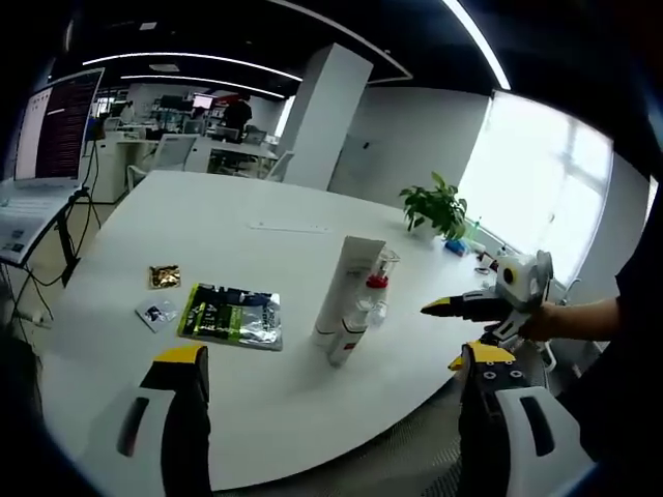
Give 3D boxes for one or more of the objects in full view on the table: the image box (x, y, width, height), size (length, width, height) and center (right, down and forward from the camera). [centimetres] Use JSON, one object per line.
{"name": "small white bottle", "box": [327, 299, 46, 68], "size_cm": [3.2, 1.5, 12.1], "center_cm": [1.9, 12.2, 27.7]}

